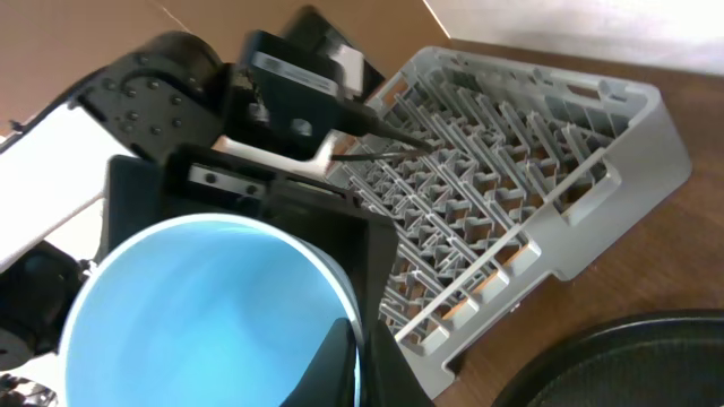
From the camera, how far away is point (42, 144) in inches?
8.60

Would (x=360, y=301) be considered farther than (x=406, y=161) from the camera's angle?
No

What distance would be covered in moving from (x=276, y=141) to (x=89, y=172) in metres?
0.147

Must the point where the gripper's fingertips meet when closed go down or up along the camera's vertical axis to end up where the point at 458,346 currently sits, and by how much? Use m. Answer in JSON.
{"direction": "down", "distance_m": 0.111}

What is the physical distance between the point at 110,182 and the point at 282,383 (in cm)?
10.0

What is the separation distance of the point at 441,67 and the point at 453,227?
13.21 inches

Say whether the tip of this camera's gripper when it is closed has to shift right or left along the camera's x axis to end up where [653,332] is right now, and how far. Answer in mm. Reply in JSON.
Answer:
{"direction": "right", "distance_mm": 239}

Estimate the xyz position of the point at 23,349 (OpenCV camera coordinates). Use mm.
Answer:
(-263, 116, 286)

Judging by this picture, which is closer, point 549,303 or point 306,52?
point 306,52

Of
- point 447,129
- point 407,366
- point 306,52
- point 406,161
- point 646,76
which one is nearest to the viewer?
point 407,366

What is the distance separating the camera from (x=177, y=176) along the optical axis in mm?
173

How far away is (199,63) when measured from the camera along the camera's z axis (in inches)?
8.93

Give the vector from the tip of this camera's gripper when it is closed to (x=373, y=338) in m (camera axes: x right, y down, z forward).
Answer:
(0.003, -0.005, -0.016)

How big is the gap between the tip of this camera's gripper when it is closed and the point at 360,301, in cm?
6.7

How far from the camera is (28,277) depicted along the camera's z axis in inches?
12.17

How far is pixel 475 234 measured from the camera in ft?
1.600

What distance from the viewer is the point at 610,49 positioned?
0.487m

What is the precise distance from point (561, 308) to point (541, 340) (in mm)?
39

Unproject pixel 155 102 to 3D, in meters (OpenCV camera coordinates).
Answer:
(-0.114, -0.056, 0.205)

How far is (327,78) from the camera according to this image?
0.145 meters

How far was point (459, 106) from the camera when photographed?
2.046ft

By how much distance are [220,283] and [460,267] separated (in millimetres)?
382

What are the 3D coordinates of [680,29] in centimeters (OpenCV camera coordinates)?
(34.2, -18.3, 38.7)

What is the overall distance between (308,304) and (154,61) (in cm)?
15.9

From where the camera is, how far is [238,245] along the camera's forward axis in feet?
0.405

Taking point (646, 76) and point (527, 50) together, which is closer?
point (646, 76)

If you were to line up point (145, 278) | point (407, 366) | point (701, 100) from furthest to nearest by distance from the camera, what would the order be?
point (701, 100) → point (145, 278) → point (407, 366)
